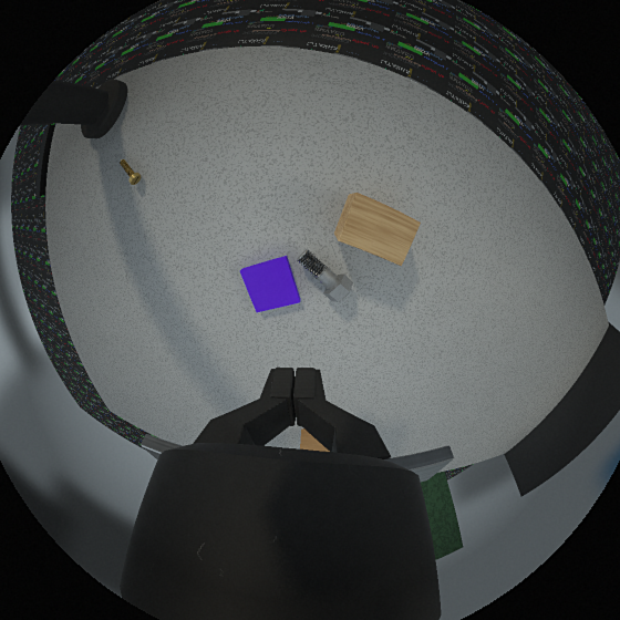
Distance of the tile at (270,285) from the lens? Give it in cm. A rough figure will do.
21 centimeters
How far away from the viewer does the spot at pixel (153,254) sit? Give it in cm. A rough figure will do.
20 centimeters
What's the camera depth reading for the block at (375,228)? Give it in cm. A rough figure will do.
15 centimeters
Give me the depth of the bolt at (327,277). Give it in cm. A rough figure will do.
19 centimeters
how far away is the spot at pixel (535,272) from the camera in this shot
Give it in cm. A rough figure will do.
19 centimeters
More than 10 centimeters between the camera and the spot at pixel (84,344)?
Yes
The spot at pixel (398,173) or the spot at pixel (514,289): which one is nearer the camera?
The spot at pixel (398,173)
Which one is deeper in the image, the spot at pixel (260,295) or the spot at pixel (330,345)?
The spot at pixel (330,345)
